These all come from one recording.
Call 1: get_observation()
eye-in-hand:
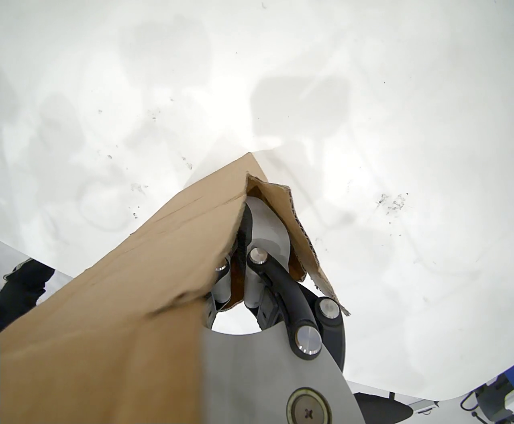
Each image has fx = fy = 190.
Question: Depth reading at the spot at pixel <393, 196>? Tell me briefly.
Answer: Close to 16.5 cm.

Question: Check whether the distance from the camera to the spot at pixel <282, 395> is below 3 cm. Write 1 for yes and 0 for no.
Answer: 0

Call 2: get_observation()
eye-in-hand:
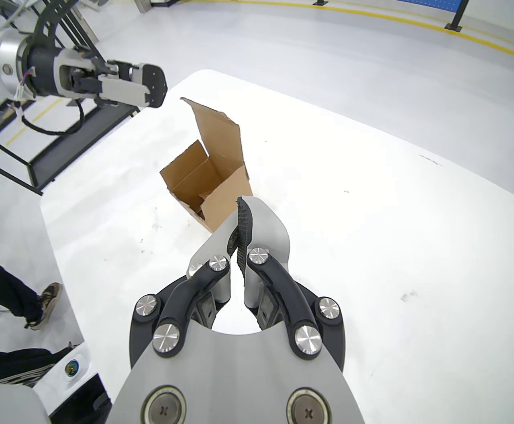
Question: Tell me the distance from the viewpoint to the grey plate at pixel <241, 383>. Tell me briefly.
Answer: The camera is 5.2 cm from the grey plate at pixel <241, 383>.

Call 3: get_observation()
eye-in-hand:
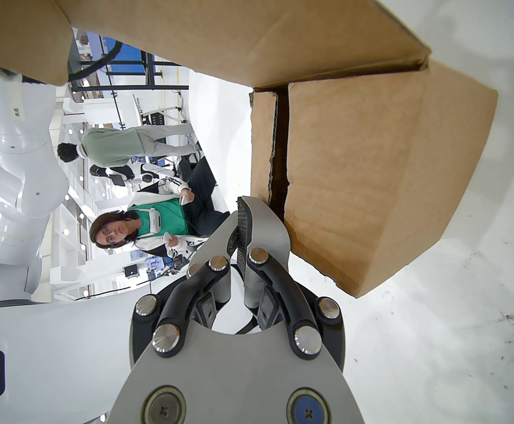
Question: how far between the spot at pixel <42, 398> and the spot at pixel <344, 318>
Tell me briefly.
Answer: Approximately 46.9 cm.

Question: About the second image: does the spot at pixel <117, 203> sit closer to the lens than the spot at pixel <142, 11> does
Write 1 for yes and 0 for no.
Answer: 1

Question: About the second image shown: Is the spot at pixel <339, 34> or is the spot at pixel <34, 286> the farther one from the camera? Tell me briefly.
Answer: I think the spot at pixel <339, 34>.

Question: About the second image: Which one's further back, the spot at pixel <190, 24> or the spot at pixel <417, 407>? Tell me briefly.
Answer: The spot at pixel <190, 24> lies farther out.

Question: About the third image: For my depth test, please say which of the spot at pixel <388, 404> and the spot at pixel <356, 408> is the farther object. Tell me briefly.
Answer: The spot at pixel <388, 404> is farther.

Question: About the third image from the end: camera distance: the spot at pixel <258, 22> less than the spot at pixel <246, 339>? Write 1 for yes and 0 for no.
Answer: 0

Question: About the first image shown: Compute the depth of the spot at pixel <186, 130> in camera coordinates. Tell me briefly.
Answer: It's about 17.0 cm away.

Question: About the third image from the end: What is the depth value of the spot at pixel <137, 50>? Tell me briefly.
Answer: Depth: 14.6 cm.

